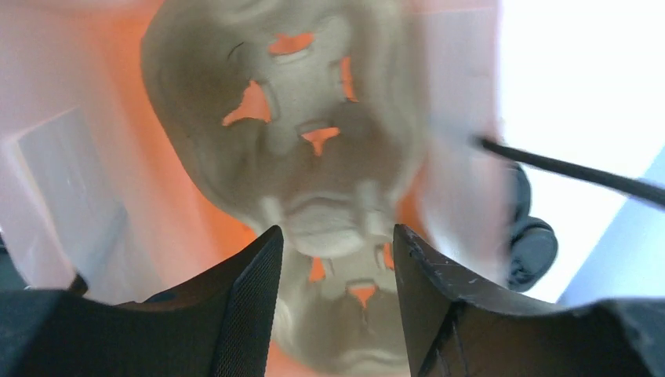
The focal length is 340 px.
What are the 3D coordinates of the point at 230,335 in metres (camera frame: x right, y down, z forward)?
(-0.025, 0.034, 0.079)

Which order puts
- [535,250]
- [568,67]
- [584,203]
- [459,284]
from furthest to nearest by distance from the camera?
[584,203]
[568,67]
[535,250]
[459,284]

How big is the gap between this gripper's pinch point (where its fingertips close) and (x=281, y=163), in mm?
40

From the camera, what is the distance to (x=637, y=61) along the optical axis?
0.462 metres

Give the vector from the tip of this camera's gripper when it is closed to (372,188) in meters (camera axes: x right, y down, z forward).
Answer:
(0.015, -0.019, 0.000)

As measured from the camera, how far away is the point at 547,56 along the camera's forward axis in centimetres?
41.3

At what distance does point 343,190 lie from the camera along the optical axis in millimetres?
148

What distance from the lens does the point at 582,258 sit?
61.5 centimetres

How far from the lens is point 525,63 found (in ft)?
1.330

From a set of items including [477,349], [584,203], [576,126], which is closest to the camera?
[477,349]

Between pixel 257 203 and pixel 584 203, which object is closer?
pixel 257 203

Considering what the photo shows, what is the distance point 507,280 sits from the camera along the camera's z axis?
1.196ft

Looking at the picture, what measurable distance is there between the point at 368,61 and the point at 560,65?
1.310ft

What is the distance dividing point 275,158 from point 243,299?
0.078 m

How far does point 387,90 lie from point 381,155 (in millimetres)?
28

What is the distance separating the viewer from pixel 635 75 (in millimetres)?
471

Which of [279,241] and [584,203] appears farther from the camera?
[584,203]

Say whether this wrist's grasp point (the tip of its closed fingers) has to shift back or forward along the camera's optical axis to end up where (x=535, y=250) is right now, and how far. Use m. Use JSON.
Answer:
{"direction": "forward", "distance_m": 0.207}

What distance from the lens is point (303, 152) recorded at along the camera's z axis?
0.511ft

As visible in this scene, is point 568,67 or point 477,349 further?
point 568,67

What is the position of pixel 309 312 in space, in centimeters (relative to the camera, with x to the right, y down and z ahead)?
(-1.6, 6.8, 18.5)

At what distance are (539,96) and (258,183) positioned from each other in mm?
424

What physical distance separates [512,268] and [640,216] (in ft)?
1.394

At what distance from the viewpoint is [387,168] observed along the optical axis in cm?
15.1

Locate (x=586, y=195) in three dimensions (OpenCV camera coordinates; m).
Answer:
(0.394, 0.012, 0.532)

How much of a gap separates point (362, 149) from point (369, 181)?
0.049ft

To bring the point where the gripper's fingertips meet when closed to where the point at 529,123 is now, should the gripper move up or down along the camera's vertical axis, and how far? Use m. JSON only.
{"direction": "up", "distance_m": 0.105}
